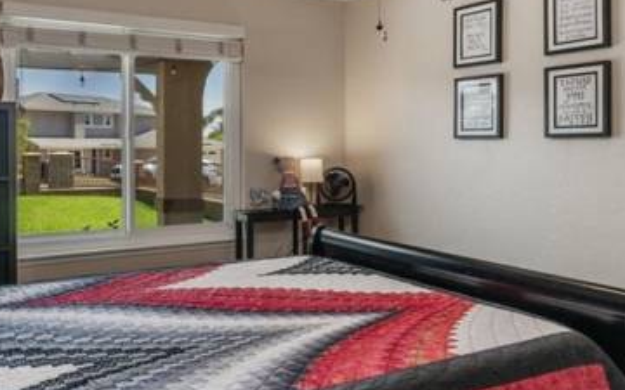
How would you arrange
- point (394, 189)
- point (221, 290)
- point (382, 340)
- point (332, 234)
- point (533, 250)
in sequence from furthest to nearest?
point (394, 189), point (533, 250), point (332, 234), point (221, 290), point (382, 340)

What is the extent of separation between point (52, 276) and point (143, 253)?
611 millimetres

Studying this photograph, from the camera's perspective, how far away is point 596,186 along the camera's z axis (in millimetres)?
3395

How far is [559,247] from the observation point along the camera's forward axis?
3590mm

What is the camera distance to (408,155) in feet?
14.6

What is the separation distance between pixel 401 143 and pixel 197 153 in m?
1.45

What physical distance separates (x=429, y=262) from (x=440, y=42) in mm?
2003

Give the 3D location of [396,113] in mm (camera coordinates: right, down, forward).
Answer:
(578, -585, 4523)

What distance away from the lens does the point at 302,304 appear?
2.24 metres

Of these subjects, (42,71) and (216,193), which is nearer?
(42,71)

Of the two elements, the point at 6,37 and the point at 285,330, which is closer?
the point at 285,330

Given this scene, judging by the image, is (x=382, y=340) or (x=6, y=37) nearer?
(x=382, y=340)

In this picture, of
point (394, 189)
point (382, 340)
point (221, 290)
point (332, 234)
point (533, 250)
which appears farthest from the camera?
point (394, 189)

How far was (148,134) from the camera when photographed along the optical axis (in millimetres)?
4262

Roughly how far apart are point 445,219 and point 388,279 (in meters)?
1.70

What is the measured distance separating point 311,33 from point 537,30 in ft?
5.77

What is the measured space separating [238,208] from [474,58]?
1879mm

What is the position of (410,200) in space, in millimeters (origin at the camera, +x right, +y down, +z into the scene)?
(651, 23, 4451)

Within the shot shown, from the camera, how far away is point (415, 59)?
434 cm

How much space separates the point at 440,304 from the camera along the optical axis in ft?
7.35

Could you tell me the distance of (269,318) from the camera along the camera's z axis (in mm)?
2066

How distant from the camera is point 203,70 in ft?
14.6

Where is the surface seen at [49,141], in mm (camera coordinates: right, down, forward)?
(-1683, -343, 3894)
